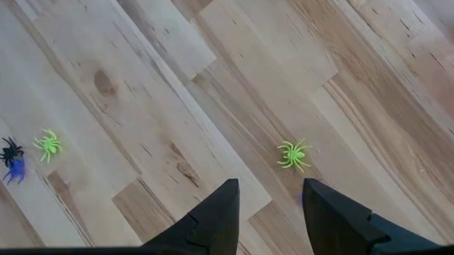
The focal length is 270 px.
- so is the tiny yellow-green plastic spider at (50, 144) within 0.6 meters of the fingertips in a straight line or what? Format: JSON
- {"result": true}
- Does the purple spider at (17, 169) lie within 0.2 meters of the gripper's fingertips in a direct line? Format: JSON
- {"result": false}
